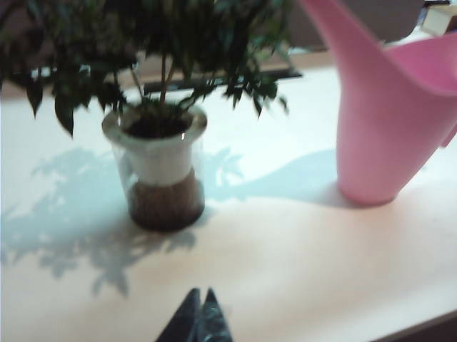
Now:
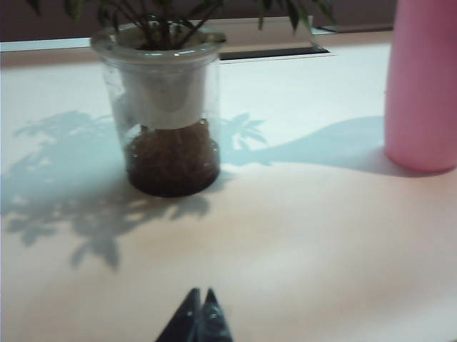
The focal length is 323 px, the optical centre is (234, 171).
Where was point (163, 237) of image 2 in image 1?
[160, 268]
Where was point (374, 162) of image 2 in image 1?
[329, 195]
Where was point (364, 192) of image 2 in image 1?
[317, 224]
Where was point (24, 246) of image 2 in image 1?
[55, 279]
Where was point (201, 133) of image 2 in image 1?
[189, 184]
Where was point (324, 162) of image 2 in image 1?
[289, 196]
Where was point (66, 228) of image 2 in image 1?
[85, 261]
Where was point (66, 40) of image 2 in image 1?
hidden
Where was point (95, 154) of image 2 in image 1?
[101, 193]
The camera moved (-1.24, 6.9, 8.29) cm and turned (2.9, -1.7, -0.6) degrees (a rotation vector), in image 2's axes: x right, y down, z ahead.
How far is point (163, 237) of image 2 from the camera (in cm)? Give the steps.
Match in image 1: (160, 268)
Lens distortion: small
Corrected for the turn = (160, 268) rotated by (-2.9, 1.7, 0.6) degrees = (168, 285)
Parallax in y = 285 - 237 = 48 px
Pixels from centre = 285 - 171 = 114 px
Depth = (focal length · move down - pixels from centre · move ahead) / parallax = (323 · 6.9 - 114 · 8.29) / 48 = (2228.7 - 945.06) / 48 = 1283.64 / 48 = 26.7 cm
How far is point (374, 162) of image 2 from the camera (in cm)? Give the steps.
Match in image 1: (329, 195)
Lens distortion: small
Corrected for the turn = (329, 195) rotated by (-2.9, 1.7, 0.6) degrees = (340, 213)
Parallax in y = 213 - 162 = 51 px
Pixels from centre = 213 - 171 = 42 px
Depth = (focal length · move down - pixels from centre · move ahead) / parallax = (323 · 6.9 - 42 · 8.29) / 51 = (2228.7 - 348.18) / 51 = 1880.52 / 51 = 36.9 cm
